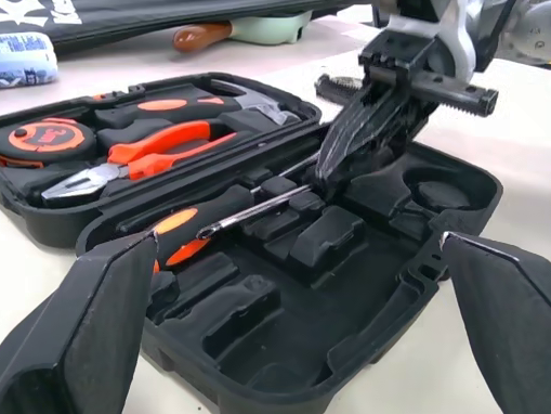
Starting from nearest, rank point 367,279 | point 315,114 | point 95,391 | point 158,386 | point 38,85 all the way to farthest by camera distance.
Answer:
point 95,391
point 158,386
point 367,279
point 315,114
point 38,85

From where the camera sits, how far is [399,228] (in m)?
0.250

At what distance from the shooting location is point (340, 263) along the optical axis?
227 millimetres

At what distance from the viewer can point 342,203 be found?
273 millimetres

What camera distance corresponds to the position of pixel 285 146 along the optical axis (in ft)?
1.001

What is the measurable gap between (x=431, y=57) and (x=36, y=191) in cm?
23.9

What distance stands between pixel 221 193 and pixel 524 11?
0.232 metres

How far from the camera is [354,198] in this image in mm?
268

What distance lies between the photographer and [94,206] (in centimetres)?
21.6

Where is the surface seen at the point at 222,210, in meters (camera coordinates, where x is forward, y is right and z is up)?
(0.234, -0.029, -0.002)

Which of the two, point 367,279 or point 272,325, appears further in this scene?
point 367,279

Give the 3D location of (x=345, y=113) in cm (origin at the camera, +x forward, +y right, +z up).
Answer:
(26.6, 4.3, 5.7)

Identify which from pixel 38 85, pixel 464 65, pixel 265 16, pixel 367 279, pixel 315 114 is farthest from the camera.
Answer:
pixel 265 16

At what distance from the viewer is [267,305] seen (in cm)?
19.0

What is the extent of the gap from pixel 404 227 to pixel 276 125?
0.455ft

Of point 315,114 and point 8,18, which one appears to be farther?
point 8,18

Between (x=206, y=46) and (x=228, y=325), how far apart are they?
49.6cm

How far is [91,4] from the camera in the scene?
553mm

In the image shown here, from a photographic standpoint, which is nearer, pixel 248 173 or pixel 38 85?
pixel 248 173

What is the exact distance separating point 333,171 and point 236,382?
0.139 metres

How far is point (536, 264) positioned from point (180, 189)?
7.61 inches

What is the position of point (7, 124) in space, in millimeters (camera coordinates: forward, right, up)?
(290, -185, 57)

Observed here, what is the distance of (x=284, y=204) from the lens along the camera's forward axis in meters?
0.249
